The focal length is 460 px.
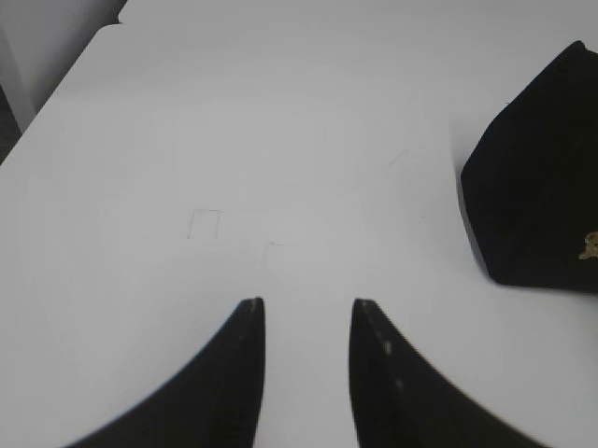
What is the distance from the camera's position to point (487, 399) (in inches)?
13.15

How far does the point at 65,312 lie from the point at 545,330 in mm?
379

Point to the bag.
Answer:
(533, 177)

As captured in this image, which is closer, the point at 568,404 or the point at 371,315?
the point at 371,315

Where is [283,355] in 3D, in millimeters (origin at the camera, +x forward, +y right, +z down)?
(353, -14, 111)

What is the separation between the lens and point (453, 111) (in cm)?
57.6

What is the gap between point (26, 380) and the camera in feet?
1.031

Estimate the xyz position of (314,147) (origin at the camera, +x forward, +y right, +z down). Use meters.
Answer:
(0.516, 0.014, -0.071)

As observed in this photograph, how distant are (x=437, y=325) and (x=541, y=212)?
4.78 inches

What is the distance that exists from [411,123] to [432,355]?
29.8cm

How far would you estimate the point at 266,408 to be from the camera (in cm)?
31.9

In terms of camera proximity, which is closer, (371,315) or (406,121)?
(371,315)

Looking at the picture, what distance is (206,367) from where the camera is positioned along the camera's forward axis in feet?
0.274

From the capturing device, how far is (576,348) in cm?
37.0

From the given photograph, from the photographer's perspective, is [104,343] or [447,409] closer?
[447,409]

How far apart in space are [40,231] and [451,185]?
0.398 metres

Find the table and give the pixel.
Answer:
(111, 24)

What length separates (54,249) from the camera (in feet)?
1.262

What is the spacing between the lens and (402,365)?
85 millimetres
